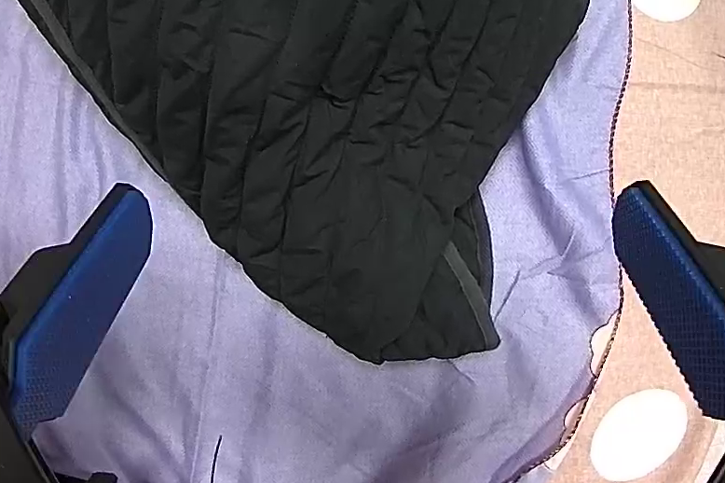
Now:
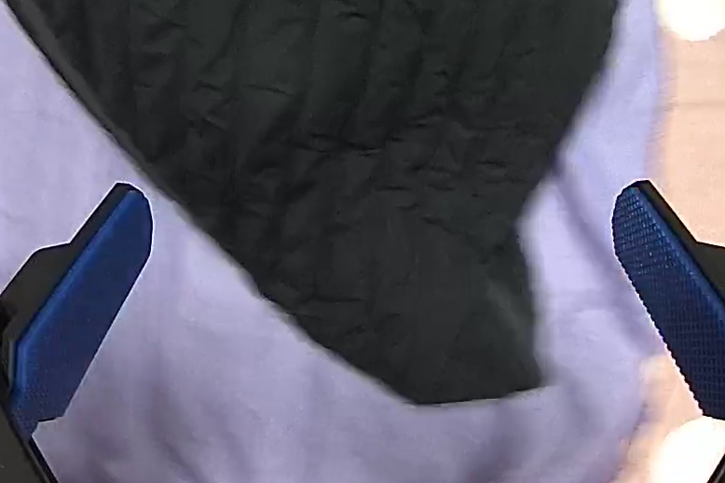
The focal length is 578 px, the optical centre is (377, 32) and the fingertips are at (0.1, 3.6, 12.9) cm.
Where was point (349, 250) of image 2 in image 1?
[314, 203]
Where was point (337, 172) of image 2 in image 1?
[309, 124]
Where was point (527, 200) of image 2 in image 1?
[490, 164]
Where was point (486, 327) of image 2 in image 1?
[444, 290]
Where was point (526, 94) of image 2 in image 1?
[497, 59]
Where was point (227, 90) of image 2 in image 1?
[207, 33]
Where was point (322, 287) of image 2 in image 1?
[284, 239]
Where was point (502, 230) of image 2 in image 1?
[462, 192]
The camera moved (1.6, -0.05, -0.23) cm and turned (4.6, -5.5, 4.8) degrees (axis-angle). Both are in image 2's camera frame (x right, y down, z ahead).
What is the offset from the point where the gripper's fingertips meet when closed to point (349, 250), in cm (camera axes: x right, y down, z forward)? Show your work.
Match in image 1: (314, 203)
Lens distortion: small
With the camera's turn undone = (314, 203) rotated by (-4.6, 5.5, -4.8) degrees = (386, 256)
Shift in x = 386 - 349 = 37 px
Pixels from centre = 386 - 377 = 9 px
Depth = (focal length * move right - pixels from centre * move ahead) / shift = (578 * 1.6 - 9 * (-0.23)) / 37 = (924.8 - (-2.07)) / 37 = 926.87 / 37 = 25.1 cm
Right of the camera: about -1.3 cm
Down from the camera: about 10.0 cm
Offset = (right, down, depth) - fingertips = (-1.3, 10.0, 25.1) - (0.1, 3.6, 12.9) = (-1.4, 6.4, 12.2) cm
Would the fingertips close on that exact spot? no
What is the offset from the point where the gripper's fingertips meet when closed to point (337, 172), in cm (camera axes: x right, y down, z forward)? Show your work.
Match in image 1: (309, 124)
Lens distortion: small
With the camera's turn undone = (309, 124) rotated by (-4.6, 5.5, -4.8) degrees = (374, 175)
Shift in x = 374 - 337 = 37 px
Pixels from centre = 374 - 377 = -3 px
Depth = (focal length * move right - pixels from centre * move ahead) / shift = (578 * 1.6 - (-3) * (-0.23)) / 37 = (924.8 - 0.69) / 37 = 924.11 / 37 = 25.0 cm
Right of the camera: about -1.8 cm
Down from the camera: about 6.2 cm
Offset = (right, down, depth) - fingertips = (-1.8, 6.2, 25.0) - (0.1, 3.6, 12.9) = (-1.9, 2.6, 12.1) cm
Would the fingertips close on that exact spot? no
